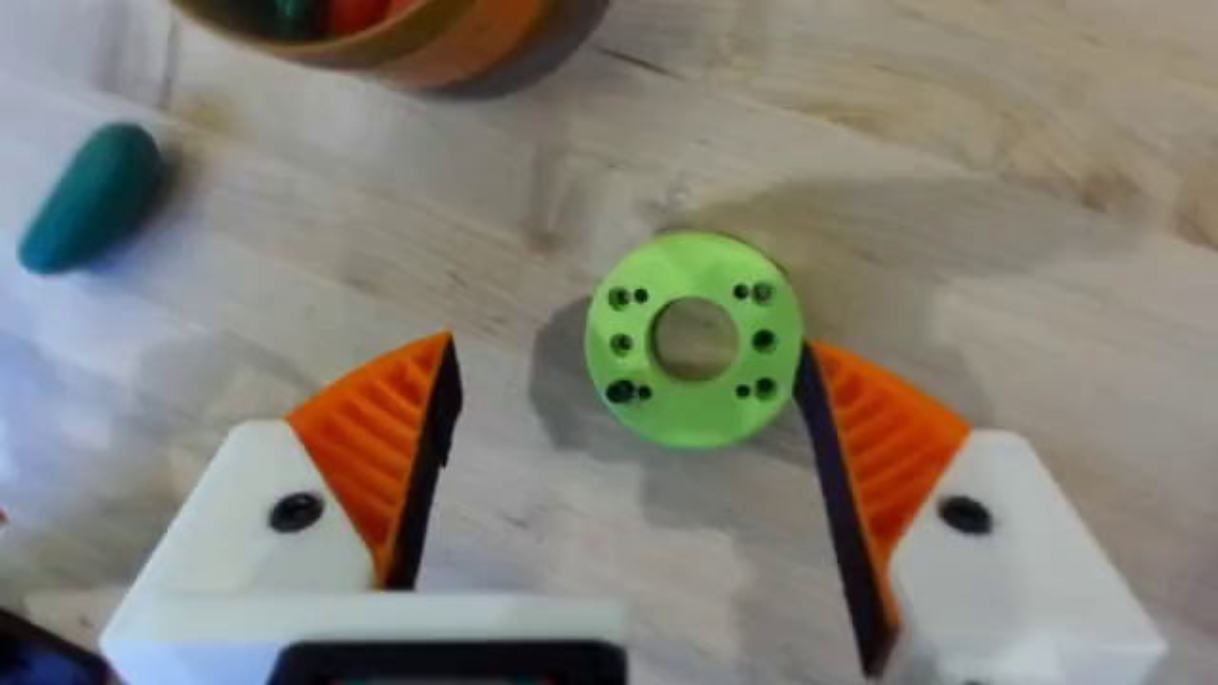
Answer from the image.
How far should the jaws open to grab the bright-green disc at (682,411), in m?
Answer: Roughly 0.087 m
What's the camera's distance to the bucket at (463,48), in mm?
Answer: Roughly 250 mm
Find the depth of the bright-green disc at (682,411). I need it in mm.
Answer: Roughly 284 mm
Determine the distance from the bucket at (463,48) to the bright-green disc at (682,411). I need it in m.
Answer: Roughly 0.161 m
